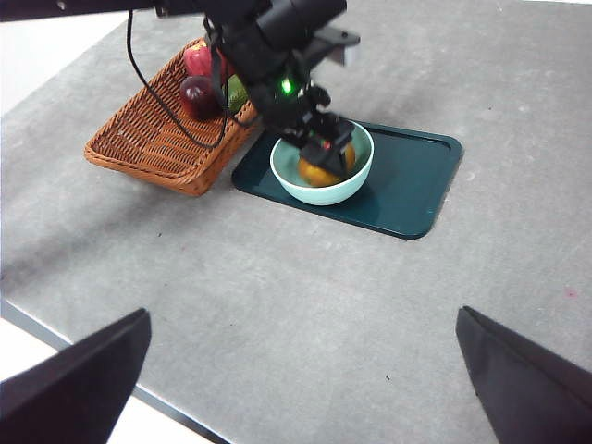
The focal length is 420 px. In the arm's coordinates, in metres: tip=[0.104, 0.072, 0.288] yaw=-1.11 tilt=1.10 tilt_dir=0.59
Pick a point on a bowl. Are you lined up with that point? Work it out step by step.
Bowl: pixel (355, 175)
Going straight down, the gripper lands: below the image
Error right in the image ~ 0.008 m
Error up in the image ~ 0.280 m
Image right, in the arm's axes = (cos(yaw), sin(yaw)) = (cos(-1.11), sin(-1.11)) = (0.445, -0.896)
Image up, in the arm's axes = (-sin(yaw), cos(yaw)) = (0.896, 0.445)
Move = error right * image right + error up * image up = 0.008 * (0.445, -0.896) + 0.280 * (0.896, 0.445) = (0.254, 0.117) m
Goal = tip + move = (0.104, 0.072) + (0.254, 0.117) = (0.358, 0.189) m
Length of the move = sqrt(0.254**2 + 0.117**2) = 0.280 m
Lined up (within 0.02 m)? 0.280 >= 0.02, so no
